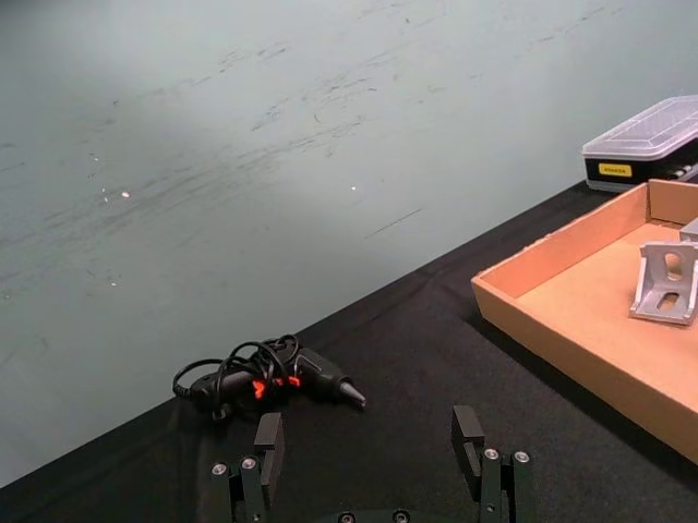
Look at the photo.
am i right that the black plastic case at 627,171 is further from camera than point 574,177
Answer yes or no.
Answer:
no
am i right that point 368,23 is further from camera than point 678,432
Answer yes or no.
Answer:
yes
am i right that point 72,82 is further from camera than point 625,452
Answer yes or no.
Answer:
yes
